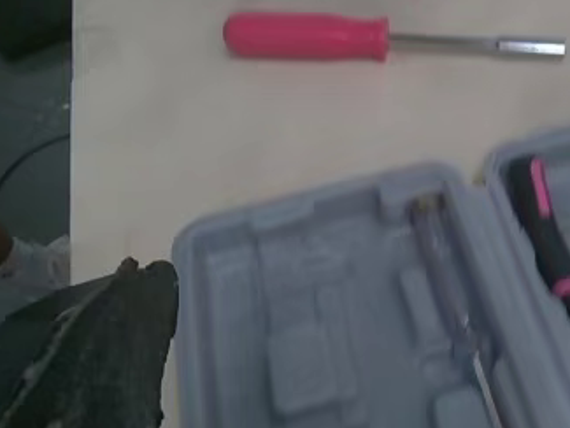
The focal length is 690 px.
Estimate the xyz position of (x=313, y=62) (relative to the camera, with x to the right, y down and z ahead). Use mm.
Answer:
(15, -79, 362)

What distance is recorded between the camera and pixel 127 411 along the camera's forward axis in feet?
0.265

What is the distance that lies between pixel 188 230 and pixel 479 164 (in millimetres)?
128

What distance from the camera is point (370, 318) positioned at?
10.04 inches

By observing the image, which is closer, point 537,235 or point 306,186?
point 537,235

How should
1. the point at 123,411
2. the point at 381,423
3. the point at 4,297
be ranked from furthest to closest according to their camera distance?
the point at 4,297 > the point at 381,423 > the point at 123,411

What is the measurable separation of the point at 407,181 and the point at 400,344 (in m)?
0.072

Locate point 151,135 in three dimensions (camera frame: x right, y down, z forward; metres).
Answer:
(-0.065, -0.039, 0.353)

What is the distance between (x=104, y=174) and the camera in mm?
342

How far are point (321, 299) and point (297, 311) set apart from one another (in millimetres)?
10

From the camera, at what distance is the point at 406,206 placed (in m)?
0.280

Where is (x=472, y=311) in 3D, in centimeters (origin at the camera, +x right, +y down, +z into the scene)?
(6.9, 3.6, 24.7)

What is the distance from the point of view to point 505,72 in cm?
32.9

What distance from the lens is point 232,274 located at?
0.277 meters

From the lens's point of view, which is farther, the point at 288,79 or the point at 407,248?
the point at 288,79

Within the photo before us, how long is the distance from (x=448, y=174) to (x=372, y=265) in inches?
1.98

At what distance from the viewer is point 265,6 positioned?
0.397m

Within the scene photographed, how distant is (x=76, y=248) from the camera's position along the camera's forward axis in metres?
0.316

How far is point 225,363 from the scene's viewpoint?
0.831 feet

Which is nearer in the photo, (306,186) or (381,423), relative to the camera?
(381,423)

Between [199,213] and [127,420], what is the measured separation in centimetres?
23.5

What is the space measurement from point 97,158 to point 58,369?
29.5cm

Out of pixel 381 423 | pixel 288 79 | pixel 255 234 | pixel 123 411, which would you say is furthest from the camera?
pixel 288 79
